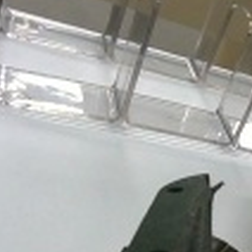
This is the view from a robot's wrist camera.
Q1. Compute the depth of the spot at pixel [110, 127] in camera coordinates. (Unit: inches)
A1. 13.5 in

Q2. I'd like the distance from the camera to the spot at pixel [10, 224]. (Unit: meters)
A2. 0.246 m

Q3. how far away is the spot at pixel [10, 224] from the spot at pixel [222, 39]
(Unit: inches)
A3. 9.9 in

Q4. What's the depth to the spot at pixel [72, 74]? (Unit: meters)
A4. 0.388 m

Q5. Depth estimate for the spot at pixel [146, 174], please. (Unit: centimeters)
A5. 30.9 cm

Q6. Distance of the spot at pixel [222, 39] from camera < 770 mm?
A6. Yes

